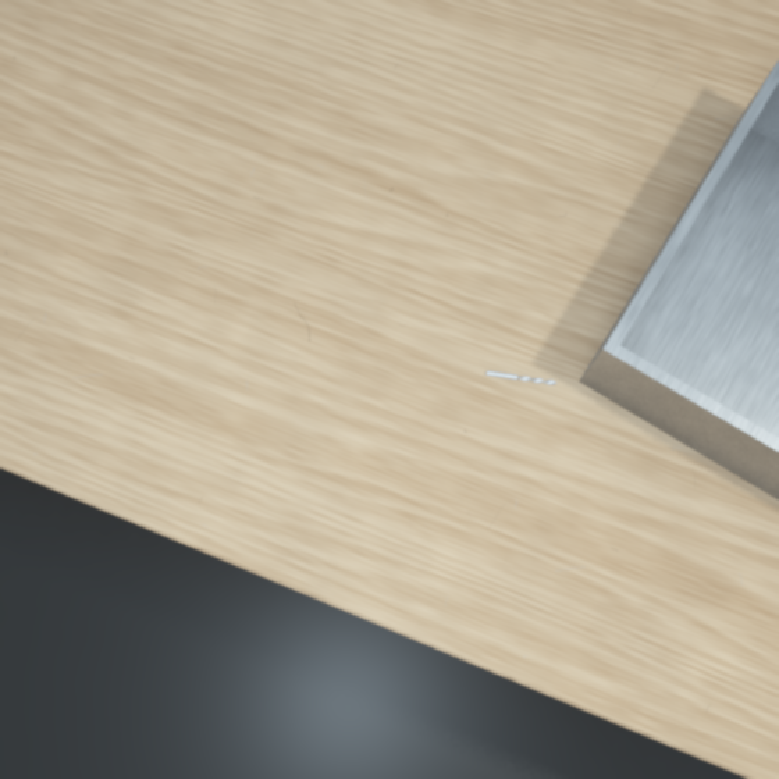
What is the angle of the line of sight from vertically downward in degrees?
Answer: approximately 14°
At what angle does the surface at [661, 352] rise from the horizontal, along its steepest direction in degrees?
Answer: approximately 0°
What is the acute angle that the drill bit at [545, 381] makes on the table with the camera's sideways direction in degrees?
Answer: approximately 9°
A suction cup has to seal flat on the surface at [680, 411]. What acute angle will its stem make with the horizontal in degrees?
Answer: approximately 0°
